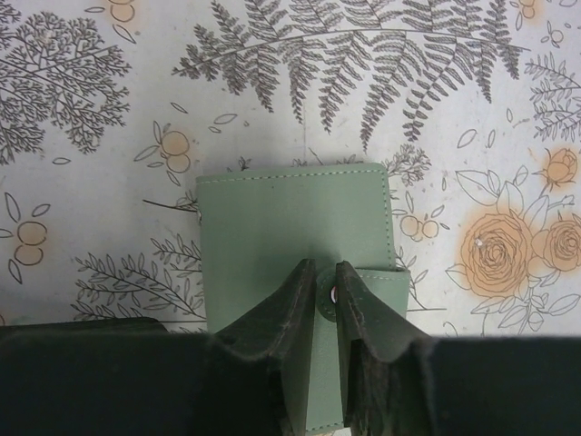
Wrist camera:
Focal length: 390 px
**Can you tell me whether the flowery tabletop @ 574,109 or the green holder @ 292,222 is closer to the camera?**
I'd say the green holder.

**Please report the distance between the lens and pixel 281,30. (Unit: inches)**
Maybe 6.4 inches.

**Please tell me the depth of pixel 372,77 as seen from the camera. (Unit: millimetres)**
170 millimetres.

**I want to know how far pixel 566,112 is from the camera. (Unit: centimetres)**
About 18.4 centimetres.

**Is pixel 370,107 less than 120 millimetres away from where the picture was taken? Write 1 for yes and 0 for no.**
0

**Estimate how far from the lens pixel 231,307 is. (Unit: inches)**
About 6.2 inches.

